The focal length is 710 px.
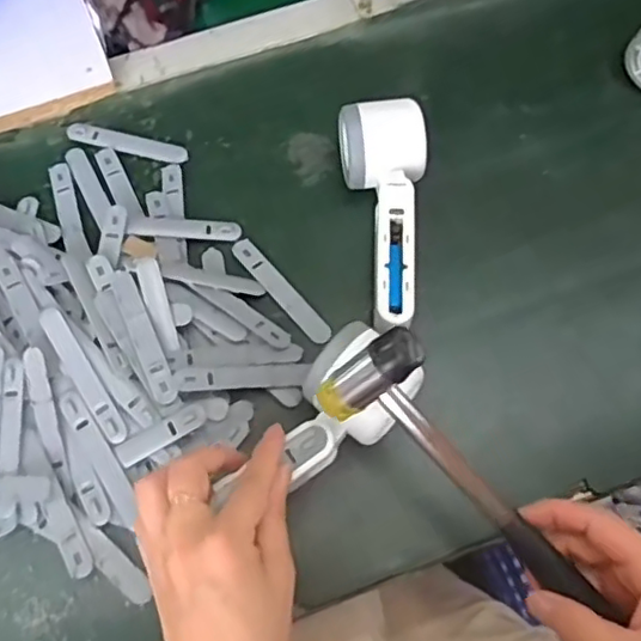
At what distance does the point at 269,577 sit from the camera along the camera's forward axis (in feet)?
1.16

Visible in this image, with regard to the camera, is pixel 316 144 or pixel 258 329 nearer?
pixel 258 329

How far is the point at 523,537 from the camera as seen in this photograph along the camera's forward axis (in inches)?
14.17

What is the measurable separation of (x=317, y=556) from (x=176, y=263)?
21.5 centimetres

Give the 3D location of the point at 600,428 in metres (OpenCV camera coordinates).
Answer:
(0.172, 0.066, 0.439)

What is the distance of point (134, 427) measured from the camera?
0.43 meters

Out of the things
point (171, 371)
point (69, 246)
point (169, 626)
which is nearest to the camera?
point (169, 626)

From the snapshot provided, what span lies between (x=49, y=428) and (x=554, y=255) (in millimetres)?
351

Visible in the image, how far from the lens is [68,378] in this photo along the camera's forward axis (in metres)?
0.44

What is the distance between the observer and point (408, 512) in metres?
0.43

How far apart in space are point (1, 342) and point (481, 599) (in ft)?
1.40

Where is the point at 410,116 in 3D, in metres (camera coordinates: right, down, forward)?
(0.061, -0.140, 0.479)

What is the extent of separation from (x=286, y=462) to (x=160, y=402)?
0.300 feet

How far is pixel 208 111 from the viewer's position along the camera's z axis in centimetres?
54.5

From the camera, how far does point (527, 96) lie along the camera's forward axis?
0.56 m

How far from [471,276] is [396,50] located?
0.21 metres

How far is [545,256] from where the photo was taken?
48.8 centimetres

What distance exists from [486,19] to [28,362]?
1.472ft

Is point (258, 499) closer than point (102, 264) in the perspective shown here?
Yes

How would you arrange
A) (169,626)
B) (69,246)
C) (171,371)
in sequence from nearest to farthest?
1. (169,626)
2. (171,371)
3. (69,246)

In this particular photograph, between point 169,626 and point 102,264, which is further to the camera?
point 102,264

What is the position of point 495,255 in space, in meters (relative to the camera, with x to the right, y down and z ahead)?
(0.118, -0.045, 0.479)

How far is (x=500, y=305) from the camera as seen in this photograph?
458 millimetres
